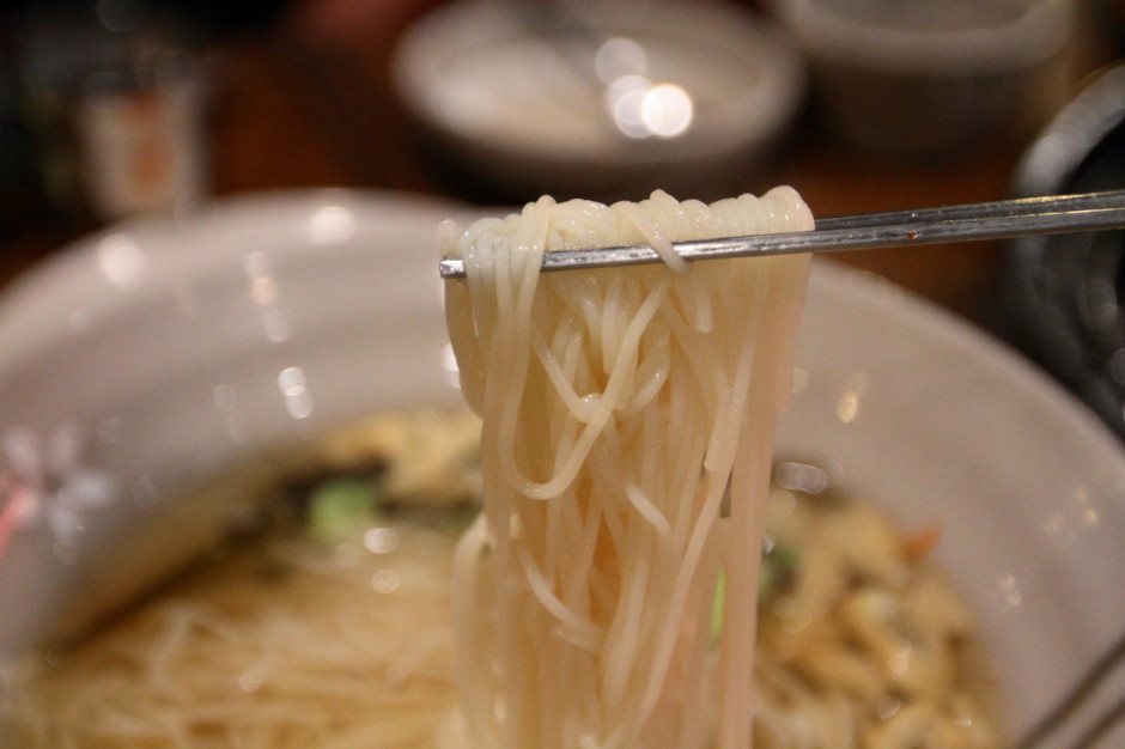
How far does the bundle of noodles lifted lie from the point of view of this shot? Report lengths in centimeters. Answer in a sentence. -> The camera is 19.0 cm from the bundle of noodles lifted.
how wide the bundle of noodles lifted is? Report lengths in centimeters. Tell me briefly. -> Close to 4.1 cm.
